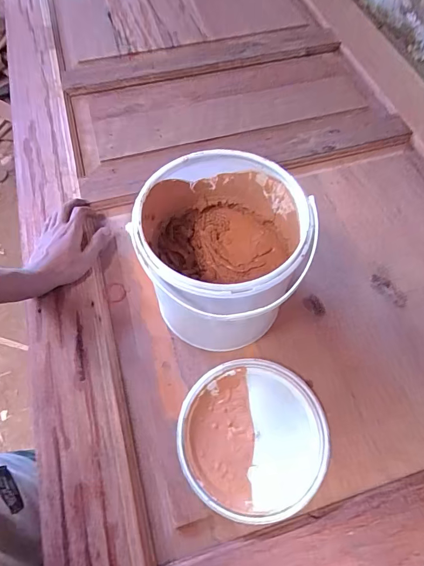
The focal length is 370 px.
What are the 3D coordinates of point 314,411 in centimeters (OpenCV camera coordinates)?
(12.6, 15.7, 44.9)

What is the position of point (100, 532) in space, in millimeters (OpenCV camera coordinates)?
(-120, 268, 395)

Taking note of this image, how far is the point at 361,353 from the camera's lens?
506mm

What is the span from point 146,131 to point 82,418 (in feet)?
1.681

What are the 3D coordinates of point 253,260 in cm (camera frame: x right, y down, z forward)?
(5.2, -2.8, 46.0)

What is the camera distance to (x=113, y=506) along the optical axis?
40.9cm

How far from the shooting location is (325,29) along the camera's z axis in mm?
822

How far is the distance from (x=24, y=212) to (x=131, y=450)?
400mm

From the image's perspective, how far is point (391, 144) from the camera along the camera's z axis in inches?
27.02

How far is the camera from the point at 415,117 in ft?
2.430

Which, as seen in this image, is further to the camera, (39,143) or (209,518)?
(39,143)

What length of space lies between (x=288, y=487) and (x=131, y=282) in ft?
1.114

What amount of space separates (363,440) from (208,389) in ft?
0.660

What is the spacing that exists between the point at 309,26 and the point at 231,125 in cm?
35.0

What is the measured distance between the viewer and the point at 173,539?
1.327ft

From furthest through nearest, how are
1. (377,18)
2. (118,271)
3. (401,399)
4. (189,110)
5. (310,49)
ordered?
(377,18) → (310,49) → (189,110) → (118,271) → (401,399)

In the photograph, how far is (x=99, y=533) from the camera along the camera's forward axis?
0.395 metres

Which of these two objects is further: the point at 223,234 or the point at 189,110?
the point at 189,110

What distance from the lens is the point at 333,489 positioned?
0.426 m

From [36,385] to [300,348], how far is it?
35.3 centimetres

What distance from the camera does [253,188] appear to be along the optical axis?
17.96 inches

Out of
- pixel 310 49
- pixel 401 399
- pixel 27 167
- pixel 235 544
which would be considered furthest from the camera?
pixel 310 49

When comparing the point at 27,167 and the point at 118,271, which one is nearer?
the point at 118,271
